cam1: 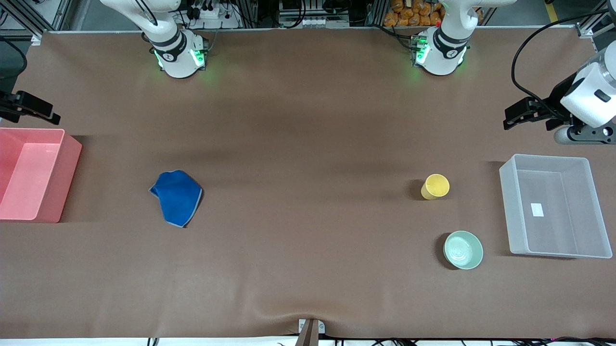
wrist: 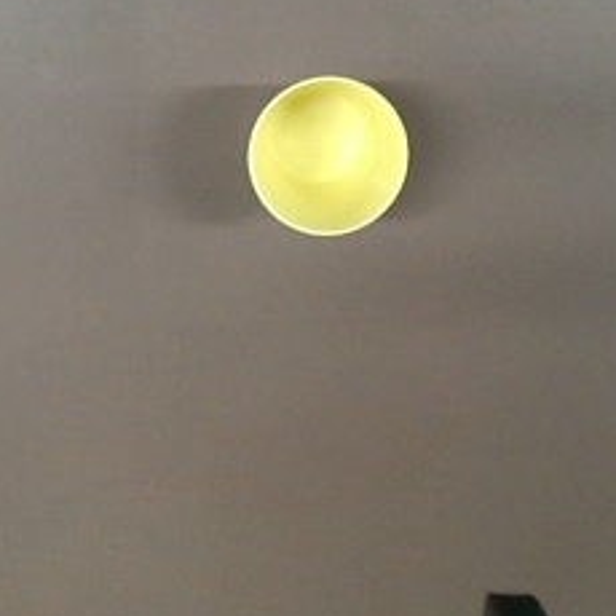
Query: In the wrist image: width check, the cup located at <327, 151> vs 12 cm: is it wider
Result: No
